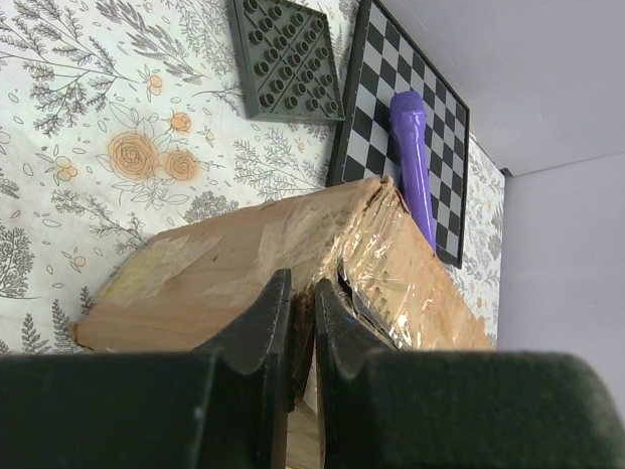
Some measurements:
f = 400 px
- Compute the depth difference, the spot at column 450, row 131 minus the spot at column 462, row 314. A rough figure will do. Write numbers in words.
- Four hundred sixty-one millimetres
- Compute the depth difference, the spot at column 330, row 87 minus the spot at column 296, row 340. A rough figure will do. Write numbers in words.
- Three hundred thirty-five millimetres
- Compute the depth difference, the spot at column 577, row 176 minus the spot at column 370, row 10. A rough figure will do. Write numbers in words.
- Two hundred seventy-eight millimetres
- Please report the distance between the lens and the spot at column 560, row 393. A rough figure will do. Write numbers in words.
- Thirty-two millimetres
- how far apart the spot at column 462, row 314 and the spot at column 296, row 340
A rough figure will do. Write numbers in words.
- One hundred nineteen millimetres
